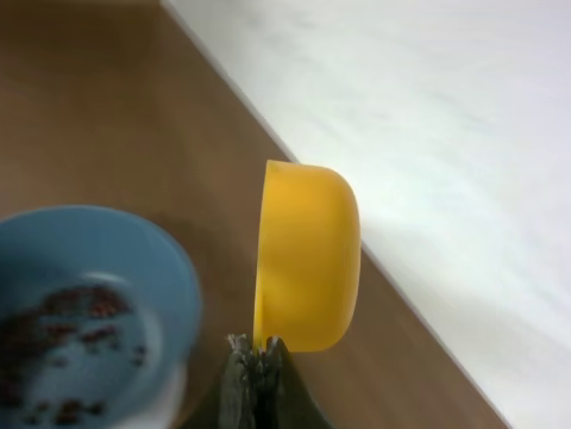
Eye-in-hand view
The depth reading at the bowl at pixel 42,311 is 11.1 inches.
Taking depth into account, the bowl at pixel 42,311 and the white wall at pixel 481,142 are 15.3 inches apart.
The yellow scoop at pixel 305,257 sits 4.3 inches from the camera.
